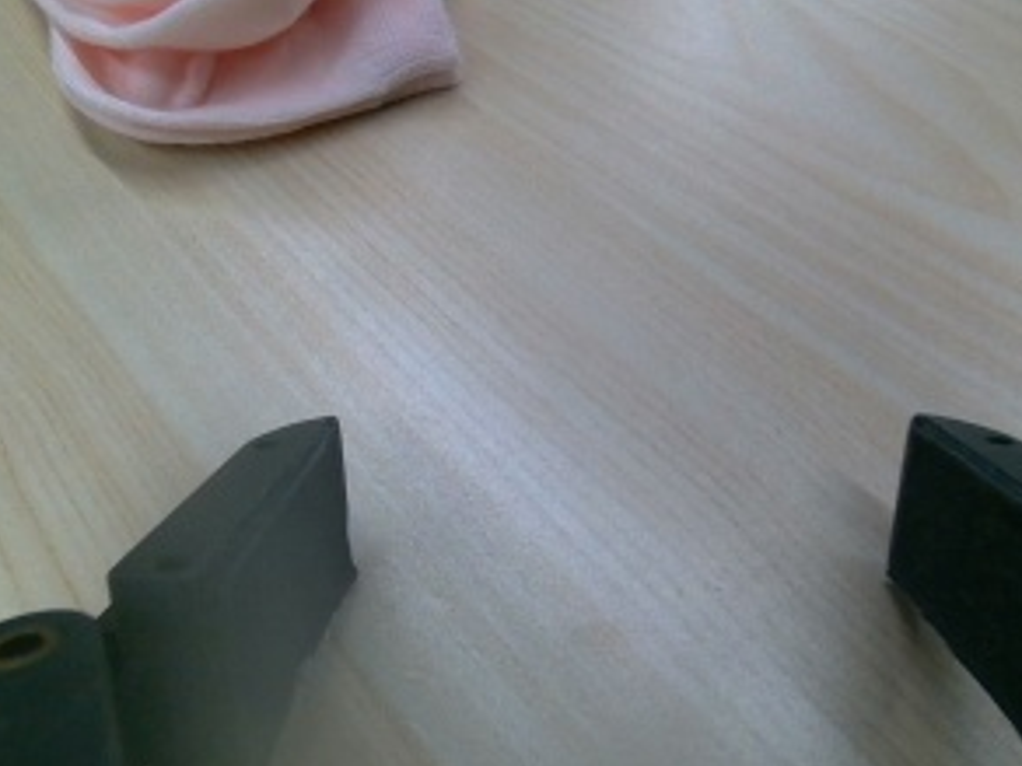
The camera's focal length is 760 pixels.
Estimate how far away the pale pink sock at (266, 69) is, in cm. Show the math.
Physical span ≈ 7.4 cm
Opposite edges: (54, 69), (453, 69)
Apparent span = 453 − 54 = 399 px
Depth = focal length × physical span / apparent span = 760 × 7.4 / 399 = 14.1 cm
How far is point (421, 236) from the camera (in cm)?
13.4
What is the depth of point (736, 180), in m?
0.141
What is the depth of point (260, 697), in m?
0.068
